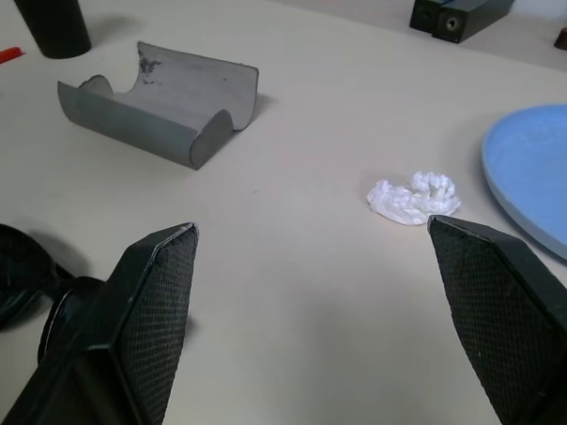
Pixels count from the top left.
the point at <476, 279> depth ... 78 mm
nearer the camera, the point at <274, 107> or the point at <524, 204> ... the point at <524, 204>
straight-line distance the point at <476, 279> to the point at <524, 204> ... 212 mm
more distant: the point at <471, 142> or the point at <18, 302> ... the point at <471, 142>
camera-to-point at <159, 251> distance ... 73 mm
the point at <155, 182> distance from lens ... 281 mm
